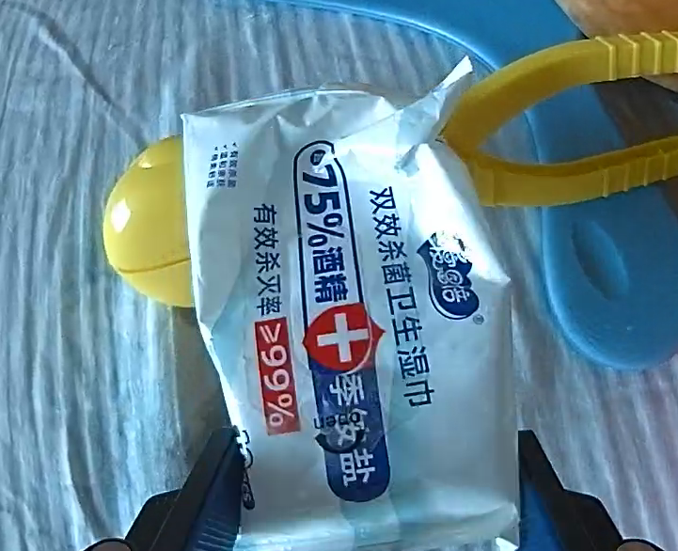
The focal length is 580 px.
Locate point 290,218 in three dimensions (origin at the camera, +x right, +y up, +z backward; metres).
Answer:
(-0.010, 0.012, -0.121)

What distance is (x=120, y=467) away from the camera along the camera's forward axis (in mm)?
155

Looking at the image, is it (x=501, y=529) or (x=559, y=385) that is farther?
(x=559, y=385)

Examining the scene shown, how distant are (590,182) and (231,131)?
10.9 centimetres

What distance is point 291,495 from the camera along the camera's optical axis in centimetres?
10.2

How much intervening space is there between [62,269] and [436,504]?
151 millimetres

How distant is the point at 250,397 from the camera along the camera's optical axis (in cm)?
10.7

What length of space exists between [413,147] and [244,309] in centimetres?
4.8

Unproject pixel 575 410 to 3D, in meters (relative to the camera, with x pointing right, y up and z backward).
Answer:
(0.069, -0.039, -0.157)

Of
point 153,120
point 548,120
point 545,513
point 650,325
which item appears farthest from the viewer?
point 153,120

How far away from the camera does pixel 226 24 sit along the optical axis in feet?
0.783

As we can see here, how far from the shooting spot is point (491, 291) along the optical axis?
0.109 m

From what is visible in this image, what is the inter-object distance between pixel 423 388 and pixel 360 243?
3.2 cm

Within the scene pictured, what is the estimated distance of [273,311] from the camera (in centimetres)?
11.3

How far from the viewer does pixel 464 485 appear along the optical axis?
9.8 centimetres

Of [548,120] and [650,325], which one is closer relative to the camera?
[650,325]

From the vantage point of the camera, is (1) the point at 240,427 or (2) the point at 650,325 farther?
(2) the point at 650,325

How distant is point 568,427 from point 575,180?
0.074m

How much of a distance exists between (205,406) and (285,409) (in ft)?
0.207

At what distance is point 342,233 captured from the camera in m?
0.118

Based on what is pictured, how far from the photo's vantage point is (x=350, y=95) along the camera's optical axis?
0.129 meters

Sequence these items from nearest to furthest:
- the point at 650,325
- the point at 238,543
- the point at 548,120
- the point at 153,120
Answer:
the point at 238,543, the point at 650,325, the point at 548,120, the point at 153,120

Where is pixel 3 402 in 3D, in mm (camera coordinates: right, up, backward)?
(-112, -41, -166)
